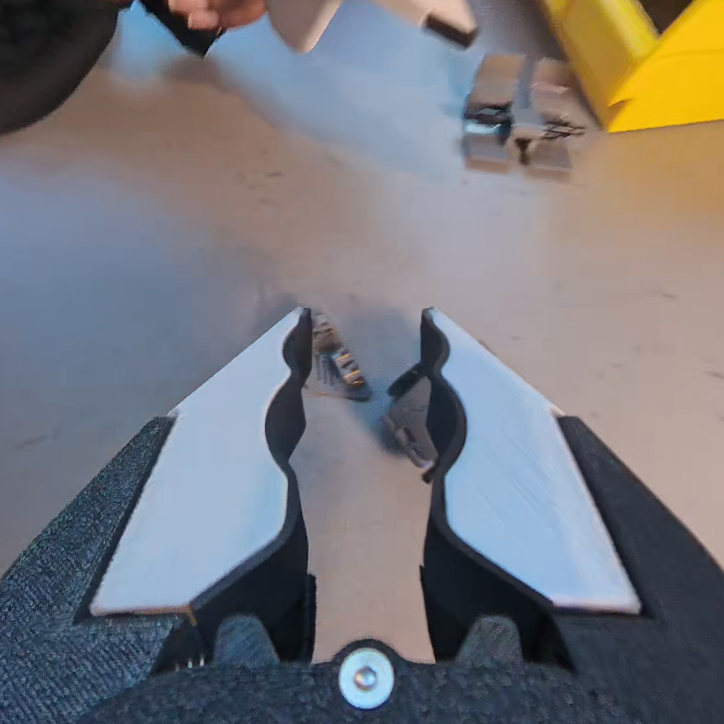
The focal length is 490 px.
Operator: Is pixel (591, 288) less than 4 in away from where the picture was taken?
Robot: no
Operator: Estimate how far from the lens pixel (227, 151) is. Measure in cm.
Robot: Looks like 23.8 cm.
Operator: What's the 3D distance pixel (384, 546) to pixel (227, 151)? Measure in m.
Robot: About 0.193 m apart.
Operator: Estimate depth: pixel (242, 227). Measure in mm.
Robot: 223 mm or so.
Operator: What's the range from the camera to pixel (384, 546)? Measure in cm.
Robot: Depth: 18.0 cm.
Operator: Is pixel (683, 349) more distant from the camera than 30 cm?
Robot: no
